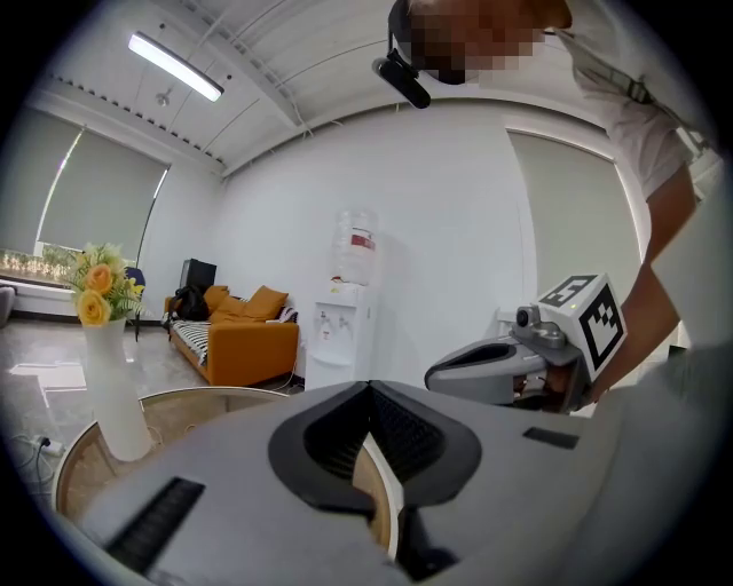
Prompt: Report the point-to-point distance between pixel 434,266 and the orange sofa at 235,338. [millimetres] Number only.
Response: 1294

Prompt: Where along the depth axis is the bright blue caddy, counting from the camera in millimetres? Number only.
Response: not in this picture

